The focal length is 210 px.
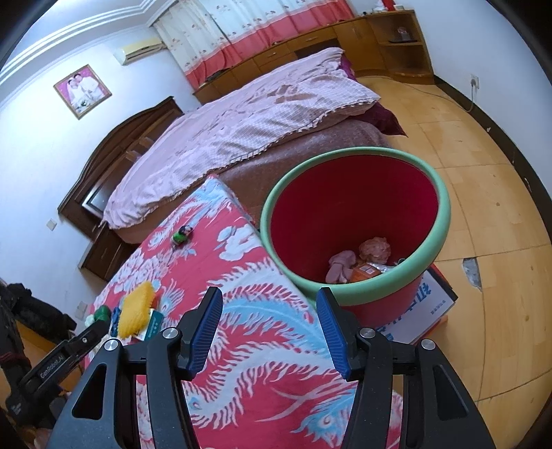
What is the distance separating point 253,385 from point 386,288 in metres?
0.140

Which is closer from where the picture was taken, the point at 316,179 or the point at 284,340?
the point at 284,340

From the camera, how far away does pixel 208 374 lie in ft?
0.567

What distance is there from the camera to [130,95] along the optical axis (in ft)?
5.819

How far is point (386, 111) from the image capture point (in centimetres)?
47.3

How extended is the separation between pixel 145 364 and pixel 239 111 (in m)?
1.204

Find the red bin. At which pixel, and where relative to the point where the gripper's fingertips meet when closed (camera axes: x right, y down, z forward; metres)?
(358,221), offset (0.171, -0.067, 0.267)

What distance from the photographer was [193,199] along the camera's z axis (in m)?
0.432

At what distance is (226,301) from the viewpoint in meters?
0.219

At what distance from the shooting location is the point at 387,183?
30.5cm

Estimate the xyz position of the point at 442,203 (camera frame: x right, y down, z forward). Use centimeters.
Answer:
(17.0, -3.3, 16.1)

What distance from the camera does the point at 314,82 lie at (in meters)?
0.584

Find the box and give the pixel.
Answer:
(428,307)

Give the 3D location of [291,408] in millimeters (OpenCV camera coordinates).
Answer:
(15, 129, 122)

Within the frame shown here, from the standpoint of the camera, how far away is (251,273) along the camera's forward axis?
0.736 feet

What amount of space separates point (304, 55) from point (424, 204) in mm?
2796

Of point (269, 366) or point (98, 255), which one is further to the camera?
point (98, 255)

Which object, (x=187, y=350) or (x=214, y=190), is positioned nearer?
(x=187, y=350)

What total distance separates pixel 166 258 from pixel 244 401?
28.2 cm
